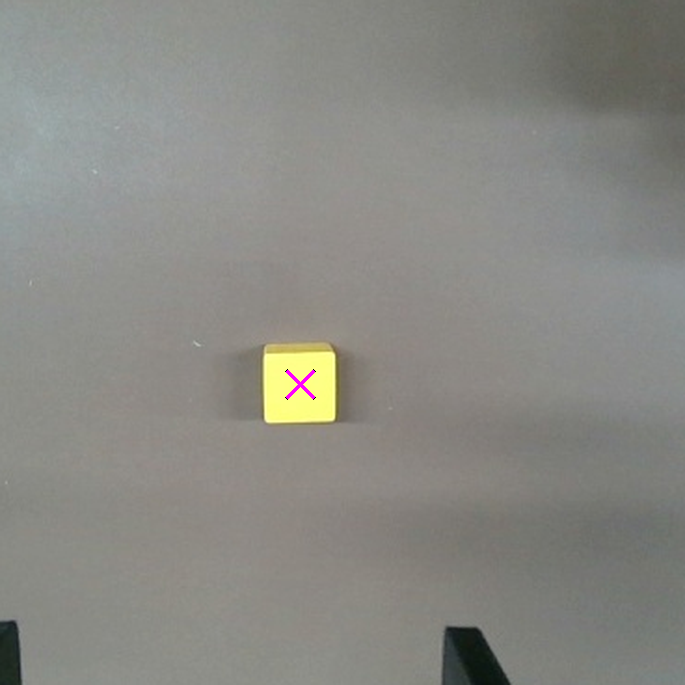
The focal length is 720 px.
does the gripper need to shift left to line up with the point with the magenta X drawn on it no
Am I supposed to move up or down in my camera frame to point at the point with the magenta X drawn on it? up
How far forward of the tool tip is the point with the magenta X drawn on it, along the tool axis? 0.339 m
